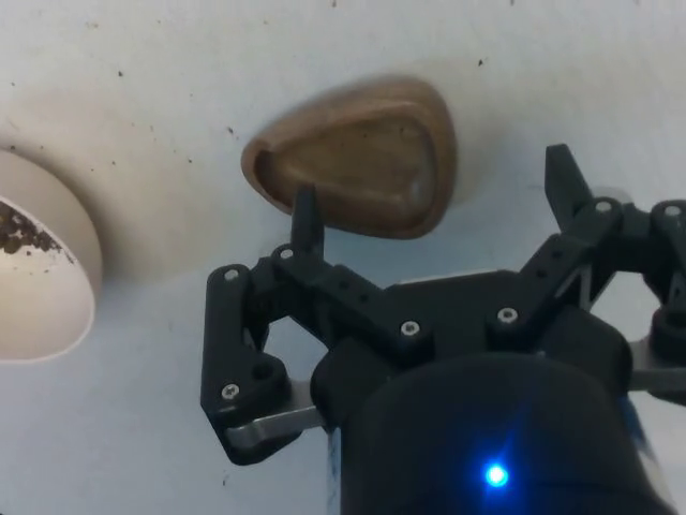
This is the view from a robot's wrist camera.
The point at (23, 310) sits 0.364 m from the camera.
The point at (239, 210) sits 0.338 m from the camera.
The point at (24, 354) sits 0.346 m from the camera.
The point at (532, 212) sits 0.323 m from the camera.
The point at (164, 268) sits 0.371 m from the camera.
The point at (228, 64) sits 0.285 m from the camera.
